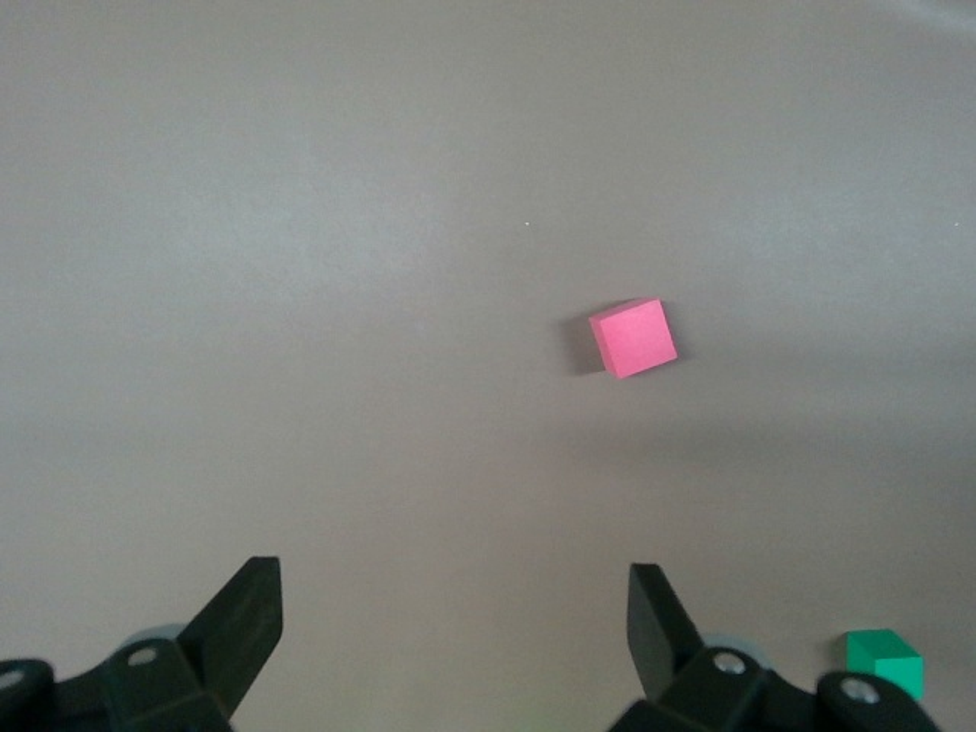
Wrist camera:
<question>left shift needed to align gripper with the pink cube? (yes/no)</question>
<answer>No.</answer>
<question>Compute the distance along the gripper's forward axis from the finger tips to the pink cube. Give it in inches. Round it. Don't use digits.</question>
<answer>Sixteen inches.</answer>
